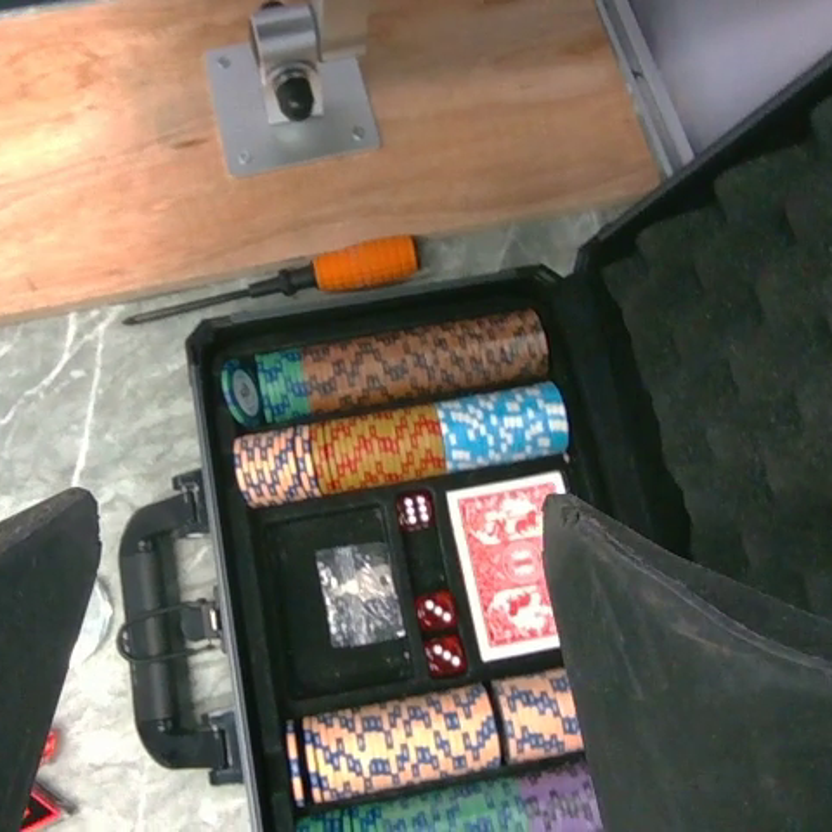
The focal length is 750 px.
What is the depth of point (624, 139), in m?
0.49
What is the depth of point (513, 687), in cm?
37.5
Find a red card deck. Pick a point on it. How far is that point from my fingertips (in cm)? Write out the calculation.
Where the fingertips would meet: pixel (315, 507), depth ≈ 14.9 cm
Red card deck: pixel (507, 555), depth ≈ 40.5 cm
Forward = object depth − fingertip depth = 40.5 − 14.9 = 25.6 cm
Right of the fingertips ≈ 9.3 cm
Down from the fingertips ≈ 5.8 cm
Total distance = √(forward² + right² + down²) = √(25.6² + 9.3² + 5.8²) = 27.8 cm
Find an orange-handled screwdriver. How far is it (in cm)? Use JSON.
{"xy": [359, 266], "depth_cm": 45.5}
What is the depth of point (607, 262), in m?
0.41
